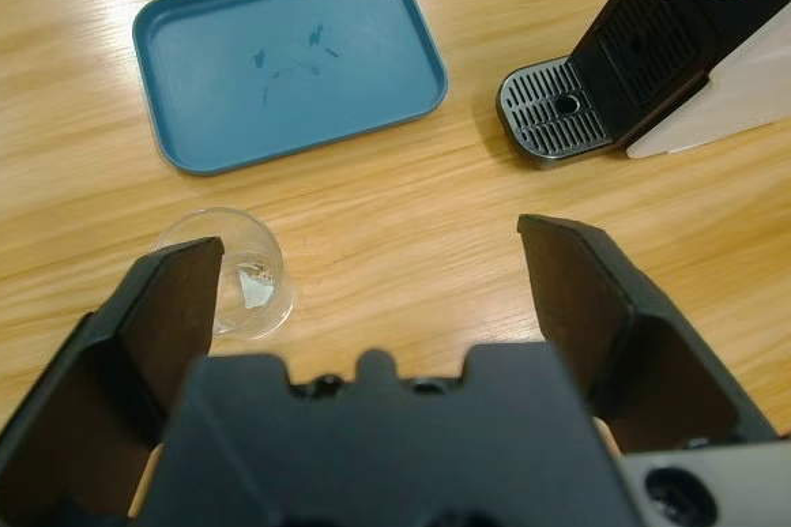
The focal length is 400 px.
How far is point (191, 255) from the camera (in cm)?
10.4
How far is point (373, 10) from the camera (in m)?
0.360
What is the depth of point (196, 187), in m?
0.315
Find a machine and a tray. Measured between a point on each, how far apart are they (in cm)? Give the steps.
Machine: pixel (682, 23), depth ≈ 23.4 cm
Tray: pixel (289, 59), depth ≈ 34.4 cm
Difference in the image plane ≈ 25.5 cm
Depth difference = 34.4 - 23.4 = 11.0 cm
Distance = √(difference in the image plane² + depth difference²) = √(25.5² + 11.0²) = 27.8 cm
